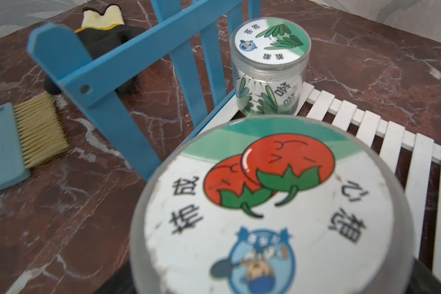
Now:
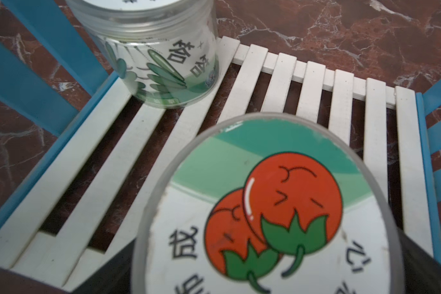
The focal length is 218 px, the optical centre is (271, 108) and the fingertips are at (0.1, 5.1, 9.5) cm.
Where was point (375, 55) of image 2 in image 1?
[428, 116]
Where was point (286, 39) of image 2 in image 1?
[349, 90]
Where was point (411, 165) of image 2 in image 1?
out of view
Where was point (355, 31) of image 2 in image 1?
[412, 93]
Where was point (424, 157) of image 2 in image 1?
out of view
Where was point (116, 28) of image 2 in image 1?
[254, 71]
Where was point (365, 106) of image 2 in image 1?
[412, 156]
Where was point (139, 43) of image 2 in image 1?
[263, 81]
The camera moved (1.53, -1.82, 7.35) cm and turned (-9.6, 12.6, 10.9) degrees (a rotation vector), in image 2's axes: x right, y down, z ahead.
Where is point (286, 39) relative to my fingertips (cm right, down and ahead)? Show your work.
Same point in image 1: (349, 90)
Lens distortion: small
Corrected for the turn = (349, 90) rotated by (9.6, -12.6, -10.9) degrees = (292, 44)
Disparity in x = 292 - 286 = 6 px, too small to triangulate
Estimated depth ≈ 26.8 cm
Right of the camera ≈ 1.9 cm
Down from the camera ≈ -7.9 cm
Offset = (right, down, depth) - fingertips = (1.9, -7.9, 26.8) - (0.1, 5.1, 9.5) = (1.8, -13.0, 17.3) cm
Between the fingers? no
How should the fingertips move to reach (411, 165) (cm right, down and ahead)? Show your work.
Same point in image 1: out of view, so can't triangulate
Estimated depth ≈ 18.0 cm
Right of the camera ≈ 11.7 cm
Down from the camera ≈ 4.4 cm
Offset = (right, down, depth) - fingertips = (11.7, 4.4, 18.0) - (0.1, 5.1, 9.5) = (11.6, -0.7, 8.5) cm
Between the fingers? no
